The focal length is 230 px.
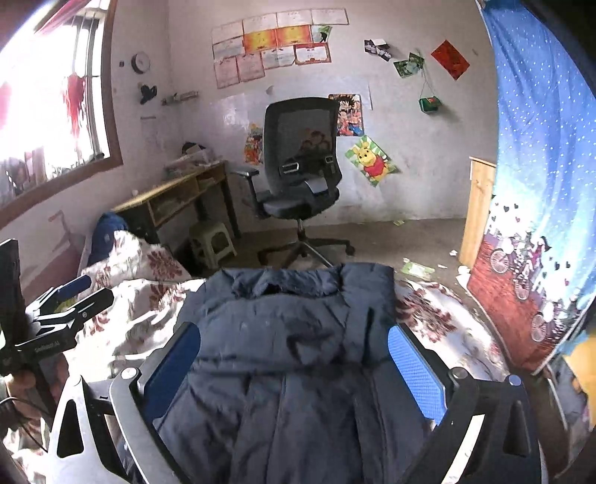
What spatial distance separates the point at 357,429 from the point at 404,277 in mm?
1173

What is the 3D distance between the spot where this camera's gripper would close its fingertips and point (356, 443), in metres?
0.27

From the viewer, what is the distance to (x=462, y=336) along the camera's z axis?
0.36m

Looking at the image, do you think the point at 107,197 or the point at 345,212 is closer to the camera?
the point at 107,197

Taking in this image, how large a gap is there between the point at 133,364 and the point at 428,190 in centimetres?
226.1

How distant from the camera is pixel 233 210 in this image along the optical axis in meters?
2.00

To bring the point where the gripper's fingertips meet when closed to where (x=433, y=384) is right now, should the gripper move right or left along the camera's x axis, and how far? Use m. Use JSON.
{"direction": "right", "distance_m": 0.050}

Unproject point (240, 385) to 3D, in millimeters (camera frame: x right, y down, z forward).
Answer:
(-95, 224, 350)

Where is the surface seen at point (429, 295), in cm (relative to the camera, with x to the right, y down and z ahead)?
(33.9, 9.1, 49.4)

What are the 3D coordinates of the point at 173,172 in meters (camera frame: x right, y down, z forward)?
(-0.904, -0.642, 1.454)

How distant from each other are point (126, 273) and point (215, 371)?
0.53 meters

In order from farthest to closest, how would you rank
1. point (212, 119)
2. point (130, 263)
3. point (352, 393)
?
1. point (212, 119)
2. point (130, 263)
3. point (352, 393)

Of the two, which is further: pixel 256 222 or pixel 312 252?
pixel 256 222

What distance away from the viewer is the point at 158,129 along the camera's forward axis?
1.33 meters

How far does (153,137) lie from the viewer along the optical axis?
4.241ft

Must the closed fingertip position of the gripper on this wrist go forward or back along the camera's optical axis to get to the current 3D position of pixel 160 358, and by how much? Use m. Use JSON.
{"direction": "back", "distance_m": 0.055}

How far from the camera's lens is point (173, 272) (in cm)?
77.7

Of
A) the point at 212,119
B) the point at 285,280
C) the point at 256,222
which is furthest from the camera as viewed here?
the point at 256,222

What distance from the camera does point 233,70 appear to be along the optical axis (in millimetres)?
1363

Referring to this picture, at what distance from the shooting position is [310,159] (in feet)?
3.40

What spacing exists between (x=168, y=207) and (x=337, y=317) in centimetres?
105.6

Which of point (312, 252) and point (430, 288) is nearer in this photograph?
point (430, 288)

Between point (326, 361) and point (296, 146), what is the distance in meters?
0.94

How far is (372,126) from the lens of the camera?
1.55 metres

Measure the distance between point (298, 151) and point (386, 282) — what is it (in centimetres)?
78.7

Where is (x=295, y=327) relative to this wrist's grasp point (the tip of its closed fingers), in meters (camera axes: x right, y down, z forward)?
(0.002, 0.084, 0.259)

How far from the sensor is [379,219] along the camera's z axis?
195.7 centimetres
